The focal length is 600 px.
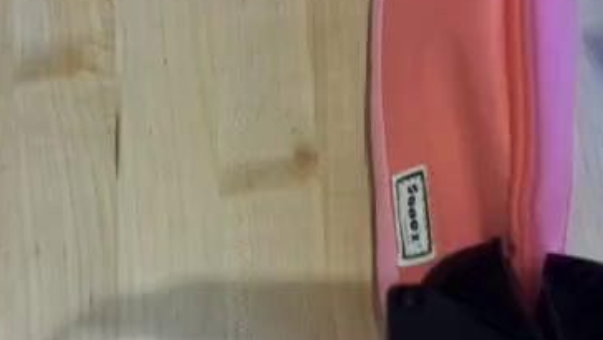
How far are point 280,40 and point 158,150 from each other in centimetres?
7.9

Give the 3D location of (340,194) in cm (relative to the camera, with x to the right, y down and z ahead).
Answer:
(1.8, 1.2, 28.0)

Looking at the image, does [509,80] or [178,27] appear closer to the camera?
[509,80]

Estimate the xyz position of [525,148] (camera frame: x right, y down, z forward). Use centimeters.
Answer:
(6.9, -0.7, 18.1)

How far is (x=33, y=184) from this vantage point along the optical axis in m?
0.286

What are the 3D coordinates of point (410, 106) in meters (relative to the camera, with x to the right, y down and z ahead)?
(0.040, -0.023, 0.221)

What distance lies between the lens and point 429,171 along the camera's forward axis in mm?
210

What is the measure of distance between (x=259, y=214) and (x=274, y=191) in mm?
13

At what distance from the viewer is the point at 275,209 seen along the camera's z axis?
0.279 m

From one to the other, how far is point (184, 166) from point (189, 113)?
0.026 metres

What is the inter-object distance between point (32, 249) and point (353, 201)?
14.2cm

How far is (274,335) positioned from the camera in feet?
0.858

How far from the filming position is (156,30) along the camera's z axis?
0.307 metres

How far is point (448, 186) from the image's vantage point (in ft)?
0.671

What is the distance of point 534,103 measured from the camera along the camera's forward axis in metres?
0.184

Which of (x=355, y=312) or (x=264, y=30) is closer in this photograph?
(x=355, y=312)

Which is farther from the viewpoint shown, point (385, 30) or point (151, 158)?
point (151, 158)

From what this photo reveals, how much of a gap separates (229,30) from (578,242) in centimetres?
19.6

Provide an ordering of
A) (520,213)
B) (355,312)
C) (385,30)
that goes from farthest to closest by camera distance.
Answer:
1. (355,312)
2. (385,30)
3. (520,213)

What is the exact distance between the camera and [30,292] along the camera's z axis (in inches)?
10.68

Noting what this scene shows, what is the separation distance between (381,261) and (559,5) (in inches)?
4.26

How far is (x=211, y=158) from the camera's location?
287 millimetres

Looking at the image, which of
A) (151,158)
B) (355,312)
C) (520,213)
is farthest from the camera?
(151,158)
